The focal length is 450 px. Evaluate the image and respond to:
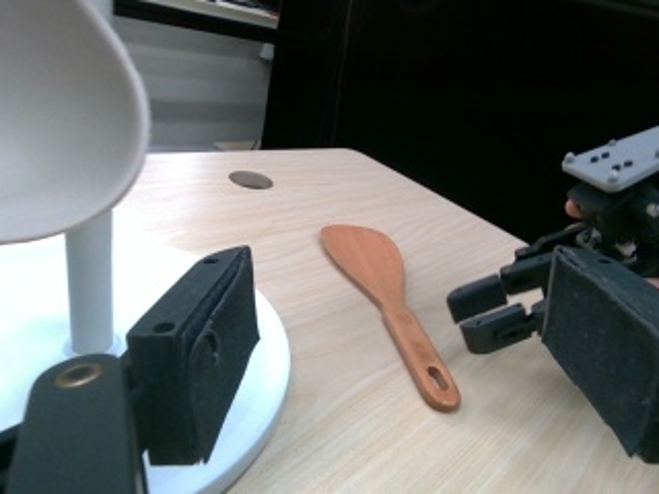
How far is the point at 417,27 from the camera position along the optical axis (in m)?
1.295

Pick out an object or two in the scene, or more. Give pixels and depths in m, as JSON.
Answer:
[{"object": "spatula", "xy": [388, 289], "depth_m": 0.356}]

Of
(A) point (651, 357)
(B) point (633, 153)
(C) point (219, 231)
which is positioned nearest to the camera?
(A) point (651, 357)

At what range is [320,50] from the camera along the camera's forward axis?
1341 mm

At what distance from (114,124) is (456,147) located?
125.5 cm

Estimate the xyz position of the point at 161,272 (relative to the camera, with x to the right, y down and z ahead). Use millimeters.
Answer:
(-111, 17, 304)

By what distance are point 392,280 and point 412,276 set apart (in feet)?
0.112

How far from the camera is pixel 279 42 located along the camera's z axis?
4.070ft

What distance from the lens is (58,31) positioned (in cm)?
12.1

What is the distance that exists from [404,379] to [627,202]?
16.9 cm

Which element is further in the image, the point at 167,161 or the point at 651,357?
the point at 167,161

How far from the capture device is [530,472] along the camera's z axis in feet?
0.783

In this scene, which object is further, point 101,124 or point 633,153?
point 633,153

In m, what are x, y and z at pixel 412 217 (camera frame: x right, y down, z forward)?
(0.099, -0.035, 0.520)

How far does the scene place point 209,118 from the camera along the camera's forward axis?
1664 mm

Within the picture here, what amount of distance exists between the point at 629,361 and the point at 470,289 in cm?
22.4

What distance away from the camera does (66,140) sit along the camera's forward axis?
12.4 centimetres

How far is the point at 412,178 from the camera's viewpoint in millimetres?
1393
